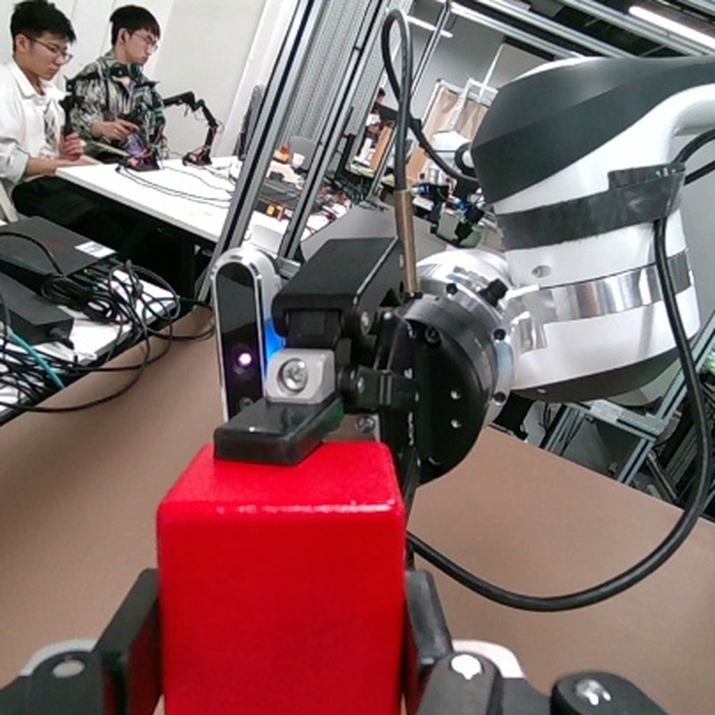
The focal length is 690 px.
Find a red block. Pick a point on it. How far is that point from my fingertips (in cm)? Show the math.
Where the fingertips would meet: pixel (284, 607), depth ≈ 16.4 cm
Red block: pixel (280, 560), depth ≈ 13.5 cm
Ahead = object depth − fingertip depth = 13.5 − 16.4 = -2.9 cm
Right of the fingertips ≈ 0.1 cm
Down from the fingertips ≈ -2.0 cm
Distance = √(ahead² + right² + down²) = √((-2.9)² + 0.1² + (-2.0)²) = 3.5 cm
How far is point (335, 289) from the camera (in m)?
0.249
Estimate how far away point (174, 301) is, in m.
1.337
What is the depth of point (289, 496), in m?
0.141
